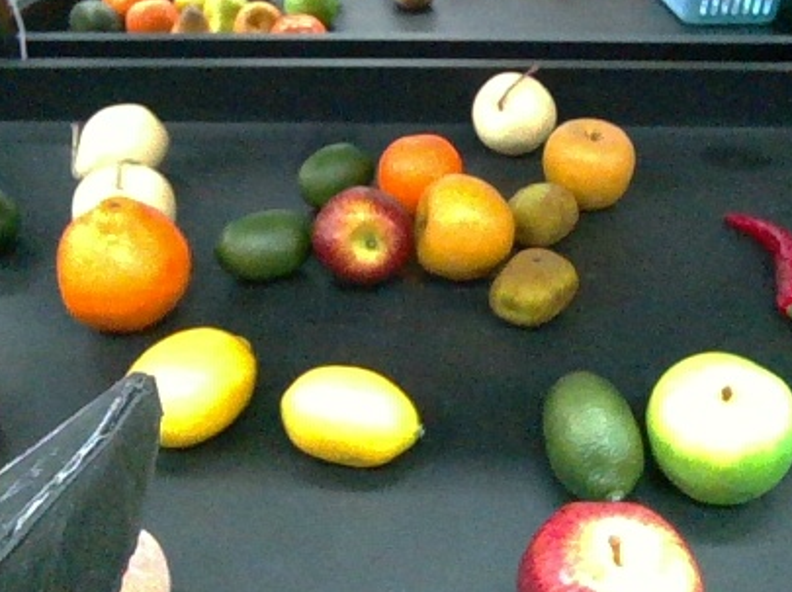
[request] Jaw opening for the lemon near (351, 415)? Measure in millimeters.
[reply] ~61 mm.
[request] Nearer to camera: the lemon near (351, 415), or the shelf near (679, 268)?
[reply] The lemon.
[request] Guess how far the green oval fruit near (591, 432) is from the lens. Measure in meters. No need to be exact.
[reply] ~0.45 m.
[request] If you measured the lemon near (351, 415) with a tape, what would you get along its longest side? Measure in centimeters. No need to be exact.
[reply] ~9 cm.
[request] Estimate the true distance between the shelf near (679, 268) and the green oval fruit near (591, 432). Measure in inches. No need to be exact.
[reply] ~11 in.
